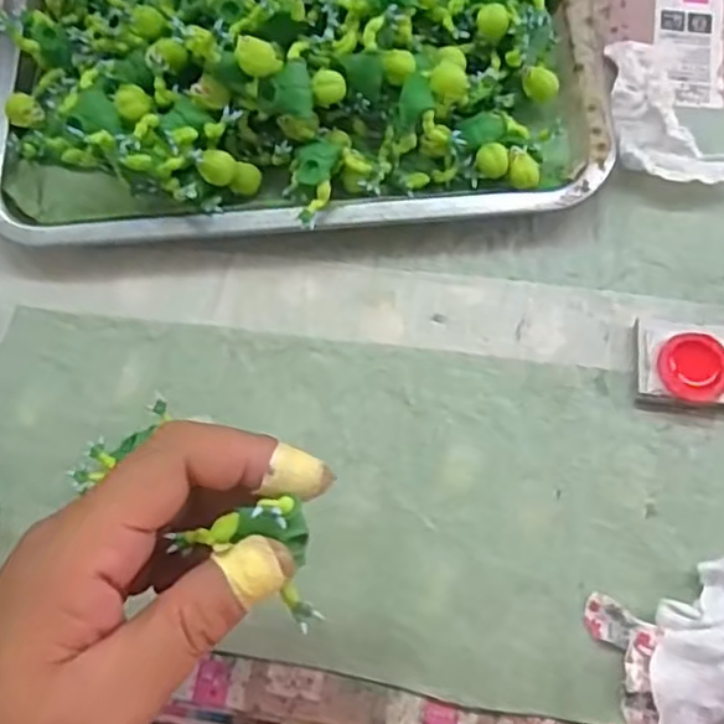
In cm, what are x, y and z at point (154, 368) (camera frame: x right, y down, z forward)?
(-9.9, 0.3, 36.5)

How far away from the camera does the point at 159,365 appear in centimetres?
36.5

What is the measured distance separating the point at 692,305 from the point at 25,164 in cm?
34.2

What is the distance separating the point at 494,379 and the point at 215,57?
193mm

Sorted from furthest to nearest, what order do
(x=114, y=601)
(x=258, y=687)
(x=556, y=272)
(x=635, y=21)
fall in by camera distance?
(x=635, y=21), (x=556, y=272), (x=258, y=687), (x=114, y=601)

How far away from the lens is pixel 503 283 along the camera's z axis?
1.188 feet

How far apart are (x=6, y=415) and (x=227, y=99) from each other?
18.3 centimetres

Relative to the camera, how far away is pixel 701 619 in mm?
298

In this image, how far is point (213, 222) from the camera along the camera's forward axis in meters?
0.36

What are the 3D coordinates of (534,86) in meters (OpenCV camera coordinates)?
(0.086, -0.138, 0.362)

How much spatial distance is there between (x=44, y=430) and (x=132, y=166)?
0.13 meters

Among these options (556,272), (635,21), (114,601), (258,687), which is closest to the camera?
(114,601)

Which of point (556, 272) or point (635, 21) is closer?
point (556, 272)

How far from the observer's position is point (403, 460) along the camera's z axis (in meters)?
0.34

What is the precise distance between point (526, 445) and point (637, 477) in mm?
51

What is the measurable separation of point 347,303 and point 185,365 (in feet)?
0.27

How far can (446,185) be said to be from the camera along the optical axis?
365 mm

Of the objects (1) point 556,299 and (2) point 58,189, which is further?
(2) point 58,189

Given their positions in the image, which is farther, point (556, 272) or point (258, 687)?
point (556, 272)

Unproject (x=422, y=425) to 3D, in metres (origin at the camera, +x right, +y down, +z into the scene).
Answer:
(0.028, 0.029, 0.348)

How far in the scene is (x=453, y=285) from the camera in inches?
14.34

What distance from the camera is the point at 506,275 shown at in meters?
0.36

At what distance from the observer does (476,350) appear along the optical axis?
13.93 inches
